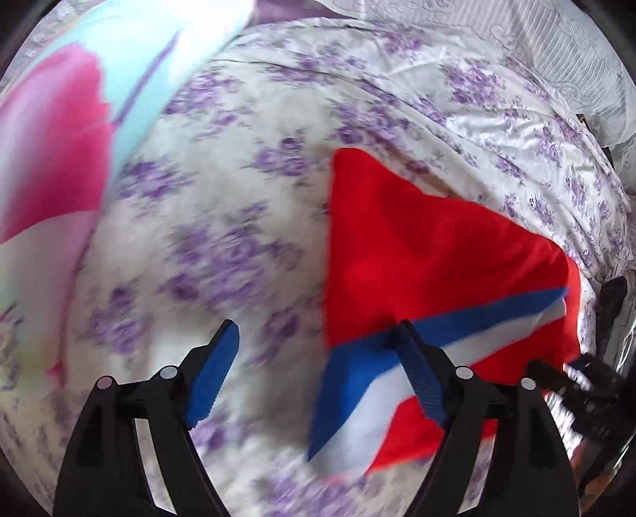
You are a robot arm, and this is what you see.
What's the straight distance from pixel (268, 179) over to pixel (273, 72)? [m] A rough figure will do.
0.12 metres
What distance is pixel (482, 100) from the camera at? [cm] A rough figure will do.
16 centimetres
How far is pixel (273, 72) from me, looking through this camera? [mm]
172 millimetres
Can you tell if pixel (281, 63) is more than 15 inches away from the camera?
nope
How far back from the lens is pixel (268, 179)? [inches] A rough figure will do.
6 inches
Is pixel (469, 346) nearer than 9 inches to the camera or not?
yep
